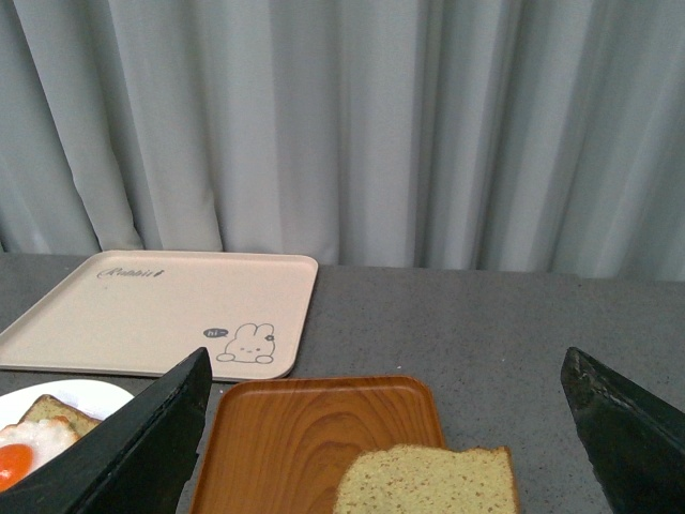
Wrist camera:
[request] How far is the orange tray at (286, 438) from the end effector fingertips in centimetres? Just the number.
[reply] 34.9
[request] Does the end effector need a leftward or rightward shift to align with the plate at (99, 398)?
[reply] left
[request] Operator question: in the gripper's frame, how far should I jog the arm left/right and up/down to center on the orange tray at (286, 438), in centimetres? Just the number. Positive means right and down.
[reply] -6.3, 28.4
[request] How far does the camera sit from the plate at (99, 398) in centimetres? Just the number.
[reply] 42.5
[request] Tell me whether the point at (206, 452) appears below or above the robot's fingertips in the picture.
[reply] below
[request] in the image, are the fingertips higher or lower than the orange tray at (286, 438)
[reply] higher
